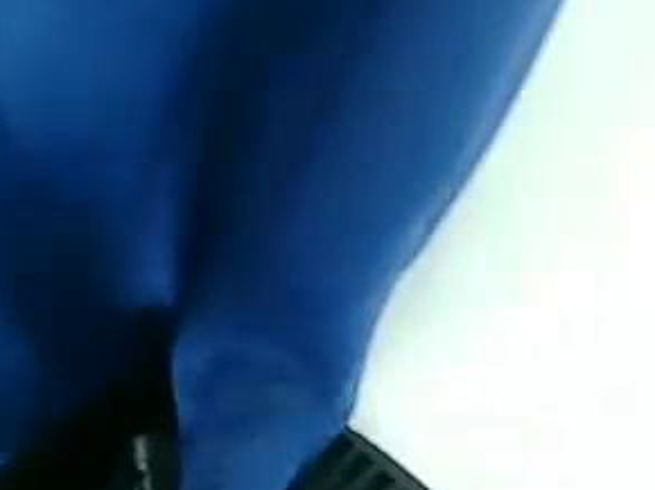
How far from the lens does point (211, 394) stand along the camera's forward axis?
4.89 inches

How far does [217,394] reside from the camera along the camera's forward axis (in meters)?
0.124

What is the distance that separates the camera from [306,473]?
115 millimetres

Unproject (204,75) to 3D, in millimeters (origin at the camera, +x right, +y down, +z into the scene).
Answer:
(-14, -19, 114)

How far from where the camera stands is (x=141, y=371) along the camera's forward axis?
0.130 m

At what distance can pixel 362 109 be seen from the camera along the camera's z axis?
0.370 feet

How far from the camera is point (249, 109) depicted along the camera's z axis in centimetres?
11.6

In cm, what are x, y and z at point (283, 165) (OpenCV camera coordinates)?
(-0.5, -0.9, 11.7)

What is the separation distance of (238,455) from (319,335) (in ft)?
0.056

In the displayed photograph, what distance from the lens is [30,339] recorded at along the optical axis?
0.127 meters

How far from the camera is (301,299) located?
12.1cm

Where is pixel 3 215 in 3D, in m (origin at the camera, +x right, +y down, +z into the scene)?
(-0.038, -0.003, 0.117)

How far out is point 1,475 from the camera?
108 millimetres
